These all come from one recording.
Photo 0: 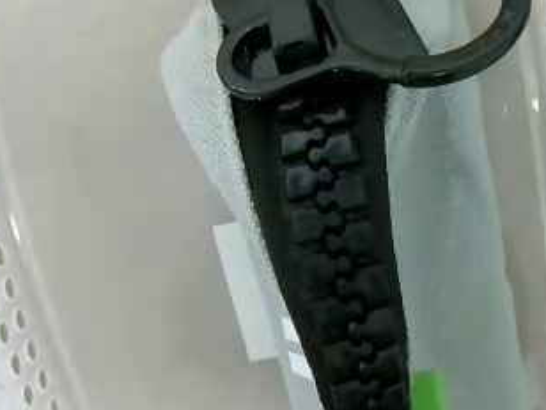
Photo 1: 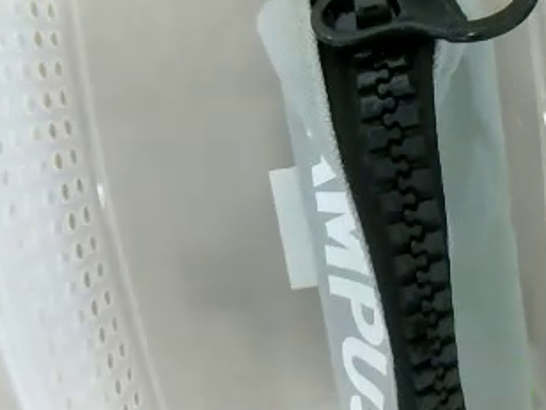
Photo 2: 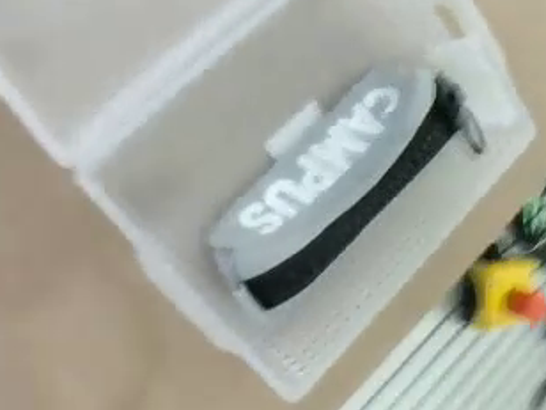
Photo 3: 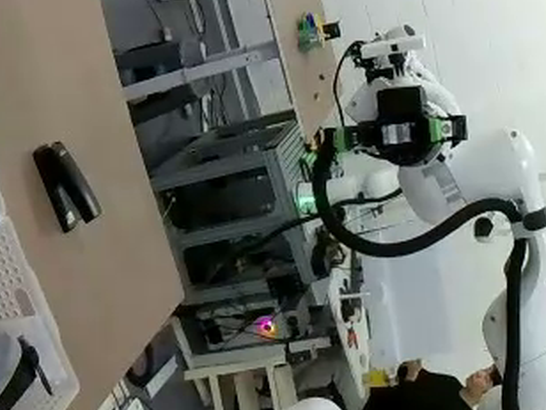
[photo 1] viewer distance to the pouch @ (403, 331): 15.8 centimeters
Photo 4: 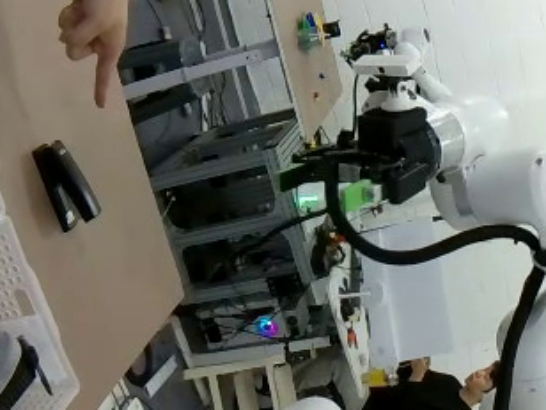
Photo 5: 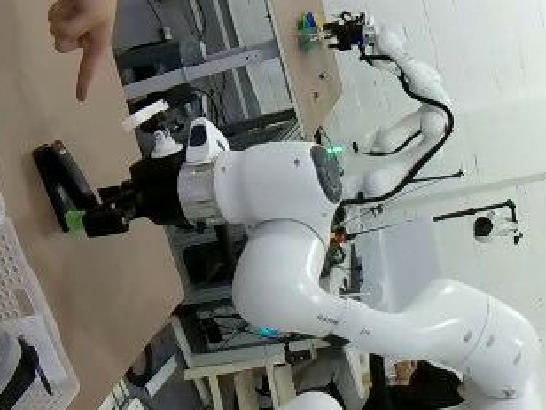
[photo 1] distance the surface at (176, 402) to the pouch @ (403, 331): 16.0 centimeters
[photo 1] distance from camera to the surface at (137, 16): 25.0 centimeters
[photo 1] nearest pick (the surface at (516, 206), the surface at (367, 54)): the surface at (367, 54)
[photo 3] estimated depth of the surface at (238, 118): 416.2 centimeters
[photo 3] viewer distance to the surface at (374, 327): 259.6 centimeters
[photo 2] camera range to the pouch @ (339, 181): 43.1 centimeters
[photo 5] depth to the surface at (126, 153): 106.0 centimeters
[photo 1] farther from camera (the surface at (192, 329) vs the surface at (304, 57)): the surface at (192, 329)
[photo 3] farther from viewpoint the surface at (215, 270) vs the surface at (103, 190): the surface at (215, 270)
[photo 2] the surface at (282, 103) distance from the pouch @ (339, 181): 8.2 centimeters
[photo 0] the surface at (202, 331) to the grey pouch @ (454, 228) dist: 9.8 centimeters
